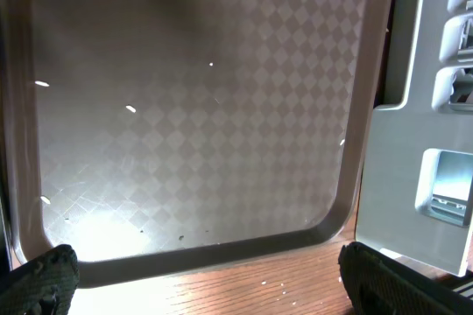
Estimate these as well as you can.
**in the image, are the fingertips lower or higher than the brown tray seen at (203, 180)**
lower

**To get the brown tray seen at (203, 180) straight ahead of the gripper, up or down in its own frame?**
down

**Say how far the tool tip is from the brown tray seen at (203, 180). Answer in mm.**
138

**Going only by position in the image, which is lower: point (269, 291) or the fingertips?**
point (269, 291)

